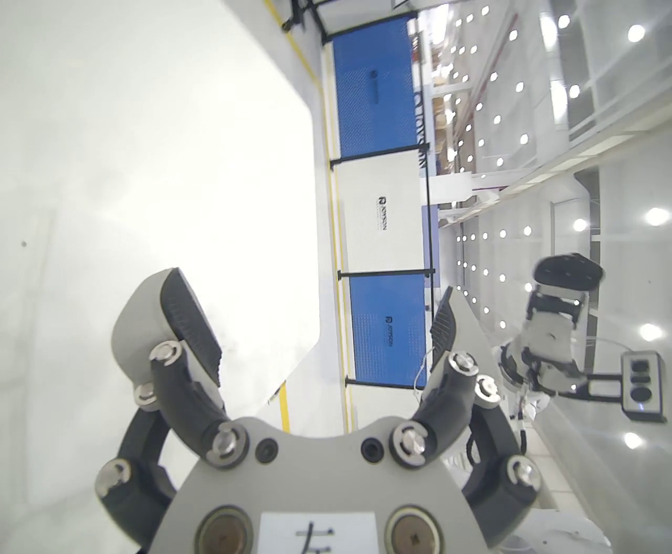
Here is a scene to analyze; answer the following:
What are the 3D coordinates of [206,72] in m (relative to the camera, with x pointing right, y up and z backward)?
(-0.143, 0.244, -0.284)

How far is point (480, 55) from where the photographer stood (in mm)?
5119

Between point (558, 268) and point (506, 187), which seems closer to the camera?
point (558, 268)

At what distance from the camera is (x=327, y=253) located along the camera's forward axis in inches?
120.66

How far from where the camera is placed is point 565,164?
3.79 metres

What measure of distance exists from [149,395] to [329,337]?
3037 millimetres

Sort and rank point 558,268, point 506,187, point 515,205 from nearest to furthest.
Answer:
point 558,268 < point 506,187 < point 515,205

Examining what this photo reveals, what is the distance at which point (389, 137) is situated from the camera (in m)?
2.88

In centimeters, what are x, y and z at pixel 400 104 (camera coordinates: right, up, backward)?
(83.7, 196.6, -277.0)

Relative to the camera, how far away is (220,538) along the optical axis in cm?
4.6

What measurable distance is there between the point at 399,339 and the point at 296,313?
292.0 cm

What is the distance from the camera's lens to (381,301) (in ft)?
10.49

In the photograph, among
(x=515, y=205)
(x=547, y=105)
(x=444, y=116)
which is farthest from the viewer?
(x=444, y=116)

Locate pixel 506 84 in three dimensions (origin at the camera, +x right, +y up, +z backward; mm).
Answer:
(3659, 3924, -4756)

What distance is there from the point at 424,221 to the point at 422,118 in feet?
3.73

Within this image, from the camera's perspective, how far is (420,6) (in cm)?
237.5

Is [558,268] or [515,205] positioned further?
[515,205]

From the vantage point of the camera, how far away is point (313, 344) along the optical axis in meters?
0.66

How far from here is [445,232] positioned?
6500 mm

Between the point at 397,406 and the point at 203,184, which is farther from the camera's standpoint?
the point at 397,406

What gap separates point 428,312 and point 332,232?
1552mm

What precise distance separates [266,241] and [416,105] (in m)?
3.15

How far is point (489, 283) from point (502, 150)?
10.095 ft
